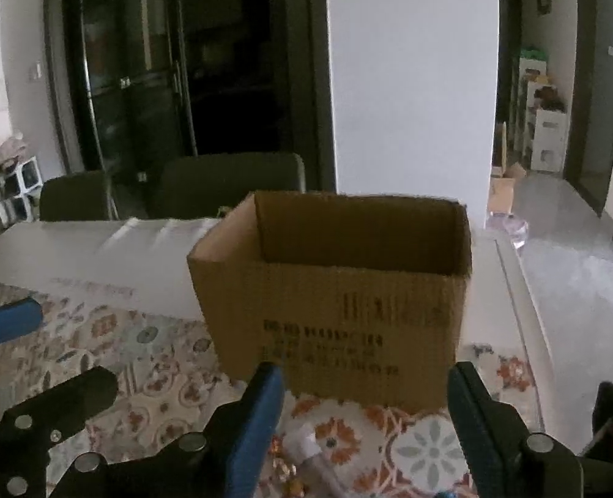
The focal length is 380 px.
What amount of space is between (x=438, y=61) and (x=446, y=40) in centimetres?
8.4

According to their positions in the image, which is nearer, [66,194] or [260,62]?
[66,194]

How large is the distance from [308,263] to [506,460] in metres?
0.390

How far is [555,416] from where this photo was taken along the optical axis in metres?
0.277

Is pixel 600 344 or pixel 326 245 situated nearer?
pixel 326 245

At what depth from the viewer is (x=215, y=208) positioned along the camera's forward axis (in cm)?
80.2

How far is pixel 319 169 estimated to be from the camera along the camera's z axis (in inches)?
58.21

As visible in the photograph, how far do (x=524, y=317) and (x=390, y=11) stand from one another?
3.750 feet

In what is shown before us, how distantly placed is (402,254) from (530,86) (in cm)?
360.1

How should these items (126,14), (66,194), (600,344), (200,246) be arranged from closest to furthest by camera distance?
(200,246), (66,194), (600,344), (126,14)

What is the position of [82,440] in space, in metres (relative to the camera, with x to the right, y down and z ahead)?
(-0.253, 0.198, 0.320)

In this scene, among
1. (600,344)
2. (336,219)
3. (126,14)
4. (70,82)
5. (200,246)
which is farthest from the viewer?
(70,82)

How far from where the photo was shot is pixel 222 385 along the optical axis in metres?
0.382

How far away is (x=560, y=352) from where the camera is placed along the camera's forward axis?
1.205m

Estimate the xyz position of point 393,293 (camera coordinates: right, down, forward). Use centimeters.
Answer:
(6.1, 3.2, 25.9)

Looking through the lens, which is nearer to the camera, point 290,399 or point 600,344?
point 290,399

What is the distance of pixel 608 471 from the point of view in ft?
0.169

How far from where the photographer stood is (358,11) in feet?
3.694

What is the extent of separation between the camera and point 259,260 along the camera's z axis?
1.487ft

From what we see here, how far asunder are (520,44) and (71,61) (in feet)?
13.689

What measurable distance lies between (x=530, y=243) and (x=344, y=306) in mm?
2086

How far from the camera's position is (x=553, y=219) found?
214.7cm

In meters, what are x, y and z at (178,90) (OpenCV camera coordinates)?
(-0.607, -0.719, 1.560)
